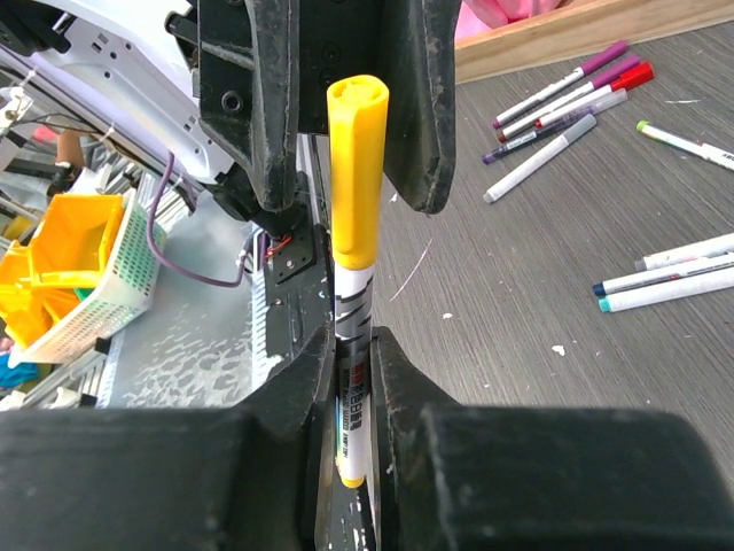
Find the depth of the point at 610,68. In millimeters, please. The distance between the lens and the point at 610,68 is 440 mm.
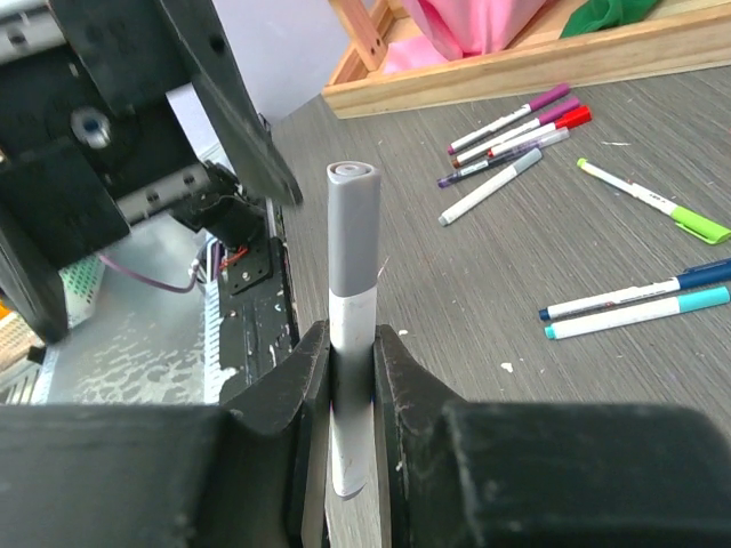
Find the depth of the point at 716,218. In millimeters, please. The distance between the lens and the point at 716,218 is 343 mm.
